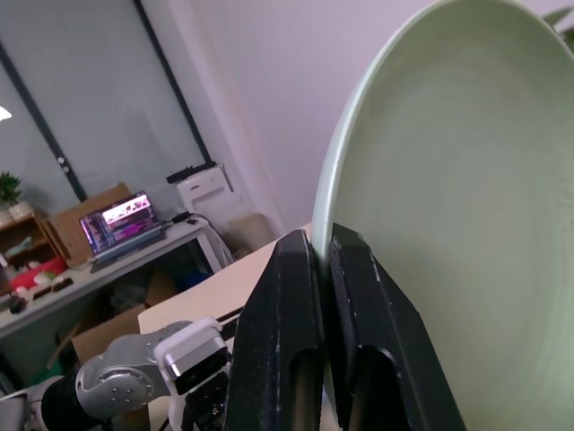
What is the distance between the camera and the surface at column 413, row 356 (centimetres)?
6.0 cm
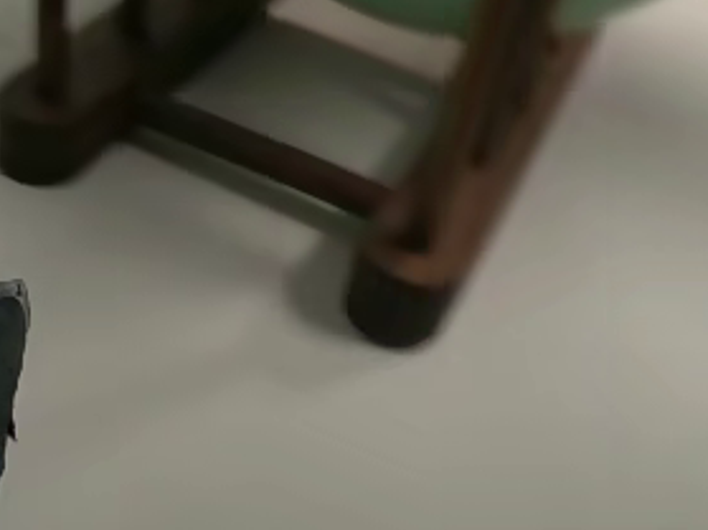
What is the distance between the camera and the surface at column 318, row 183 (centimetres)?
24.0 cm
